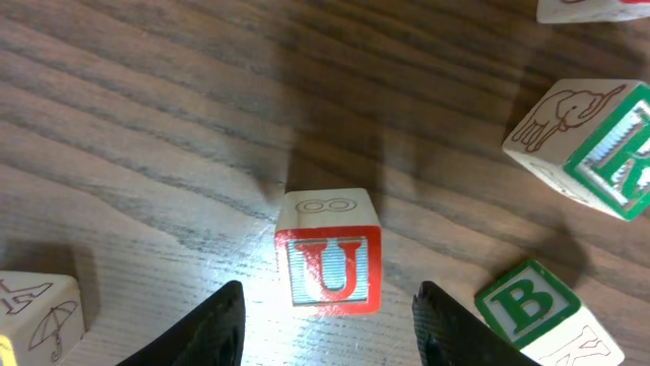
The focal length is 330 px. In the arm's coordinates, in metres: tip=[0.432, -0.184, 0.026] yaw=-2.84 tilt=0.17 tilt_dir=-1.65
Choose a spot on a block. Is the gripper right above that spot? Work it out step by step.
Block: pixel (328, 230)
Spot straight below the gripper: (324, 298)
Gap right in the image: about 0.001 m
Gap up in the image: about 0.022 m
Image right, in the arm's axes = (cos(yaw), sin(yaw)) = (cos(-2.84), sin(-2.84)) = (-0.955, -0.297)
Image up, in the arm's axes = (-sin(yaw), cos(yaw)) = (0.297, -0.955)
Move = gap right * image right + gap up * image up = 0.001 * (-0.955, -0.297) + 0.022 * (0.297, -0.955) = (0.006, -0.021) m
Target = tip + move = (0.432, -0.184) + (0.006, -0.021) = (0.438, -0.205) m
Distance to move = sqrt(0.006^2 + (-0.021)^2) = 0.022 m
Lined up (within 0.02 m)? 0.022 >= 0.02, so no
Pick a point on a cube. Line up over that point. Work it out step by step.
Cube: pixel (42, 315)
Spot straight below the gripper: (324, 298)
Gap right in the image: about -0.096 m
Gap up in the image: about -0.016 m
Image right, in the arm's axes = (cos(yaw), sin(yaw)) = (cos(-2.84), sin(-2.84)) = (-0.955, -0.297)
Image up, in the arm's axes = (-sin(yaw), cos(yaw)) = (0.297, -0.955)
Move = gap right * image right + gap up * image up = -0.096 * (-0.955, -0.297) + (-0.016) * (0.297, -0.955) = (0.087, 0.044) m
Target = tip + move = (0.432, -0.184) + (0.087, 0.044) = (0.519, -0.140) m
Distance to move = sqrt(0.087^2 + 0.044^2) = 0.097 m
Lined up already (within 0.02 m)? 0.097 >= 0.02, so no
